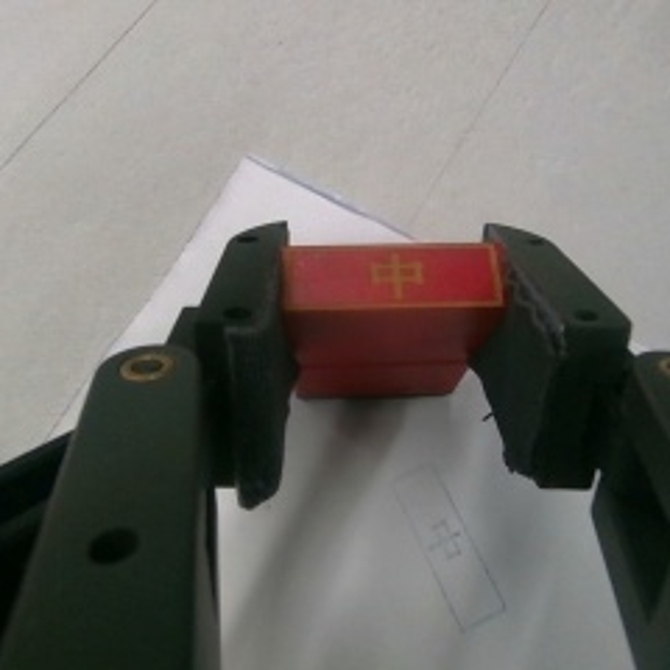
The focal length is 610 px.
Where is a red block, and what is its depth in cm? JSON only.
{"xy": [386, 316], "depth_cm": 9.7}
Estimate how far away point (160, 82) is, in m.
0.153
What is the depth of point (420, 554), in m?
0.115
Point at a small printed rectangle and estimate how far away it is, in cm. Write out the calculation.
Location: (450, 545)
Opposite edges: (413, 475), (485, 620)
Apparent span = √((485 − 413)² + (620 − 475)²) = 162 px
Physical span ≈ 2.9 cm
Depth = focal length × physical span ÷ apparent span = 610 × 2.9 ÷ 162 = 10.9 cm
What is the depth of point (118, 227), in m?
0.139
